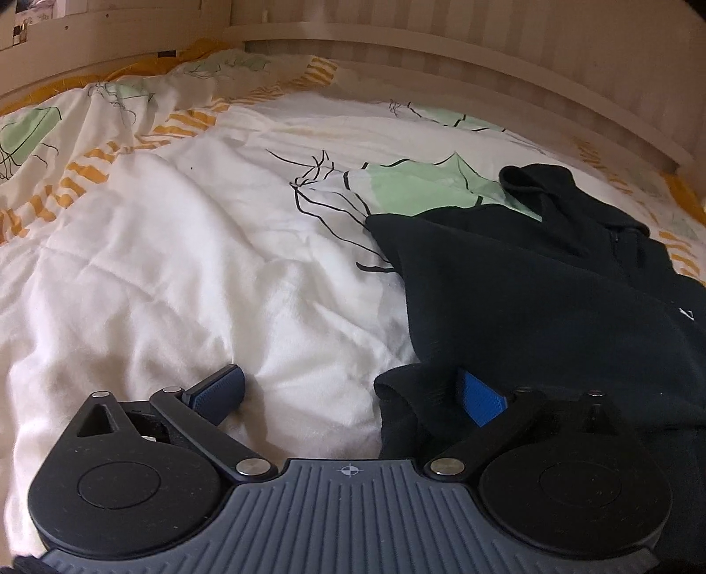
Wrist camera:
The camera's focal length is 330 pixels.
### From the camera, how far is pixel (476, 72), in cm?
80.1 centimeters

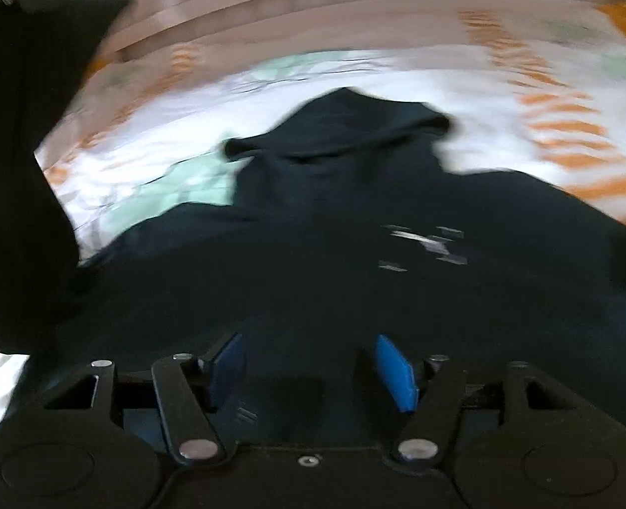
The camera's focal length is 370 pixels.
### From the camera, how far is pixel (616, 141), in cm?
27.4 centimeters

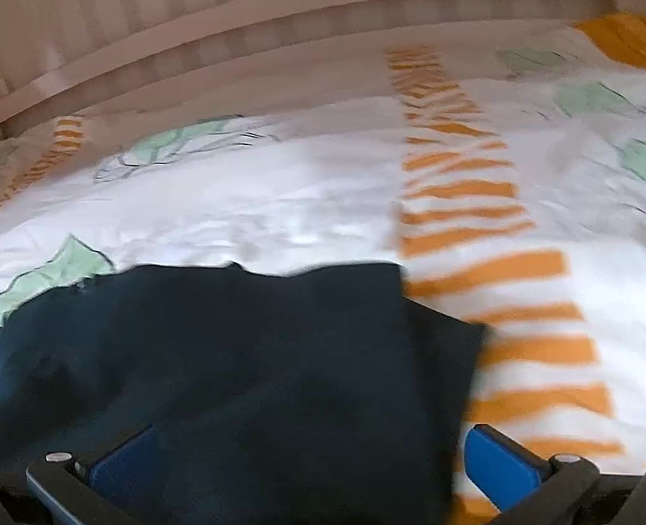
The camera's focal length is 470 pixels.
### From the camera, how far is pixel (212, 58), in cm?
102.8 centimeters

